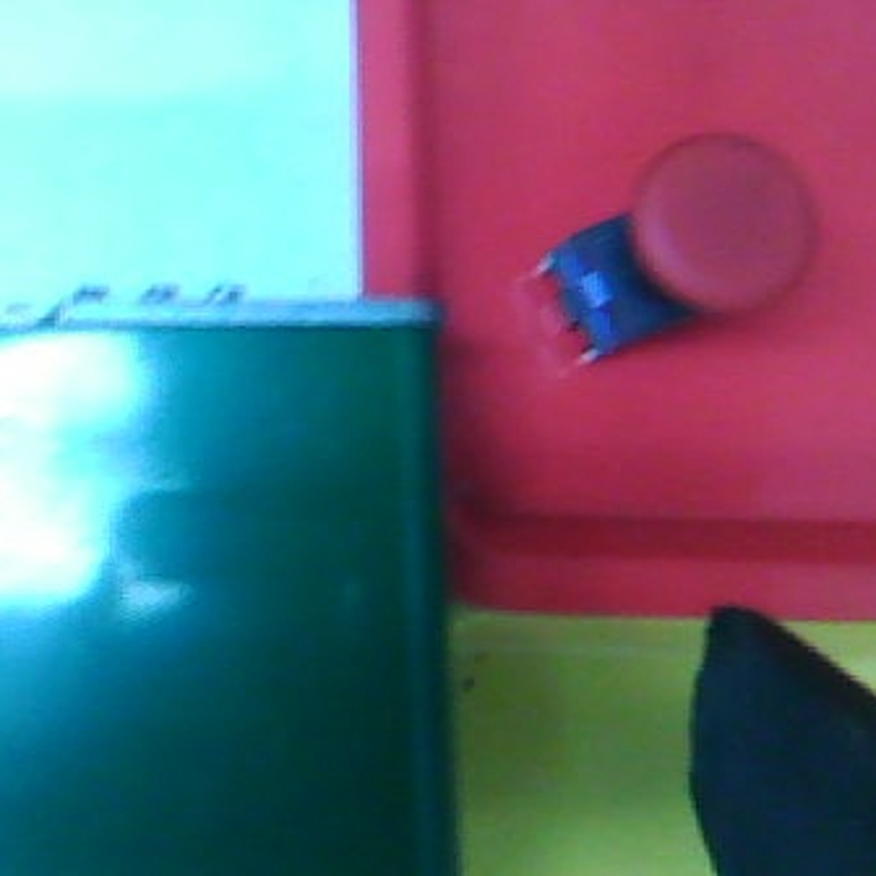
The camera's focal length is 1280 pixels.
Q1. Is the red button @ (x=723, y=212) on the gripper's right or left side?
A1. Right for the red button @ (x=723, y=212).

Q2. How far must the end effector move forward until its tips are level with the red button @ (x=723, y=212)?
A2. 6.2 in in the pointing direction.

